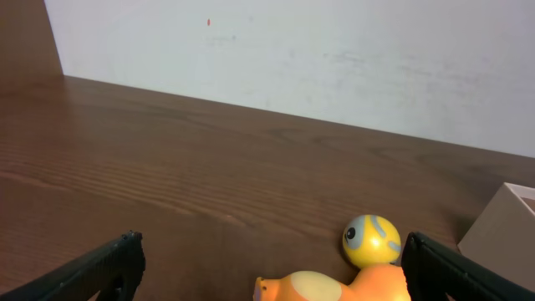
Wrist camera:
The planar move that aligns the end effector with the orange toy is 9 cm to the right and 12 cm down.
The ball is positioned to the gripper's right.
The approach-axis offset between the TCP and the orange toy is 7 cm.
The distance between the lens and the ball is 26 cm.
